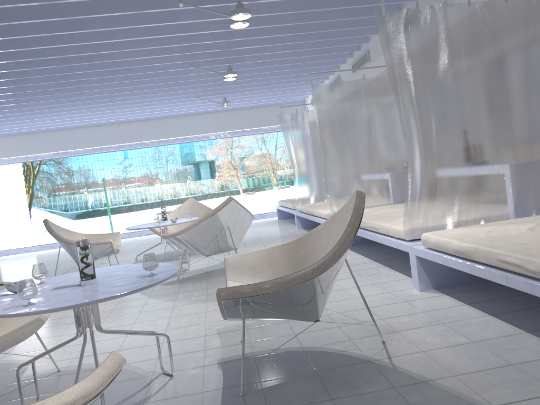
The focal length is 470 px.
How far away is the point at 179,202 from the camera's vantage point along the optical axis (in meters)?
11.8

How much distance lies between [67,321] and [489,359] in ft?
9.63

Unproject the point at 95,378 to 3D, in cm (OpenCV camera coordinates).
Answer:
(-40, 41, 109)

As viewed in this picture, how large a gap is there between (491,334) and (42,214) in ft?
37.0

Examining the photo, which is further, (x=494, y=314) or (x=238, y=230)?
(x=238, y=230)

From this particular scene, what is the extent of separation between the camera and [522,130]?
3.24m

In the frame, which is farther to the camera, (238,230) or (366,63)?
(366,63)

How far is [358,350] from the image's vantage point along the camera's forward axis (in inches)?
88.2

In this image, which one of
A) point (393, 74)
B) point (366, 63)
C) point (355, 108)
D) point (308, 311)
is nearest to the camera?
point (308, 311)

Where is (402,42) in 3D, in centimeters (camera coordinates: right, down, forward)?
(87, -104, 305)

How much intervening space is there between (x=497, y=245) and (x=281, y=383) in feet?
4.06

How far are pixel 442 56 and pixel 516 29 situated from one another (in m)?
0.59

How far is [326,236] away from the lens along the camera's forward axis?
95.4 inches

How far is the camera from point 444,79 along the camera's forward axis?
3.10m

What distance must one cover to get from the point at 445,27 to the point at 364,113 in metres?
2.26

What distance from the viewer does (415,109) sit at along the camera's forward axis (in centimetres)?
306

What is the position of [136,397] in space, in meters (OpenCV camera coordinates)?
(-0.58, 0.85, 2.04)

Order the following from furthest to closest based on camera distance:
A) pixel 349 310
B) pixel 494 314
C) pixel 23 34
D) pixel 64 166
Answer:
pixel 64 166, pixel 23 34, pixel 349 310, pixel 494 314

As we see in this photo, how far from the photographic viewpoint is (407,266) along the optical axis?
12.7 feet

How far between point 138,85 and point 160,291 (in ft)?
12.2

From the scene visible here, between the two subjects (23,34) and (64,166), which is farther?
(64,166)

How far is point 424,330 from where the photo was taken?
239 centimetres

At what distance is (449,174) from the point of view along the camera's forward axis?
10.3 ft
